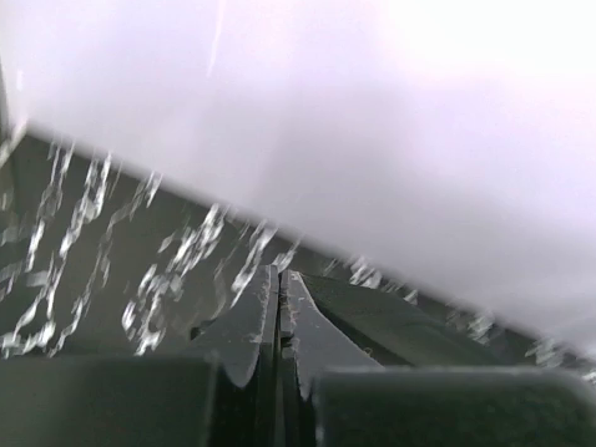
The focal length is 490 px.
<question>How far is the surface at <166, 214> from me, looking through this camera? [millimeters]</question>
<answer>That's 653 mm.</answer>
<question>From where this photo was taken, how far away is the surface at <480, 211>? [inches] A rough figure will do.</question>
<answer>23 in or so.</answer>
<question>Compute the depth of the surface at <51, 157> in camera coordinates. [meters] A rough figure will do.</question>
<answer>Somewhere near 0.63 m.</answer>
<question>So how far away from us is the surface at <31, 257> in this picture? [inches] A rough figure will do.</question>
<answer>That's 22 in.</answer>
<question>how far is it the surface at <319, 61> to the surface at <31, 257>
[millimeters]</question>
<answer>That's roughly 396 mm.</answer>
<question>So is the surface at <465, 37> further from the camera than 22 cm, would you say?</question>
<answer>yes</answer>
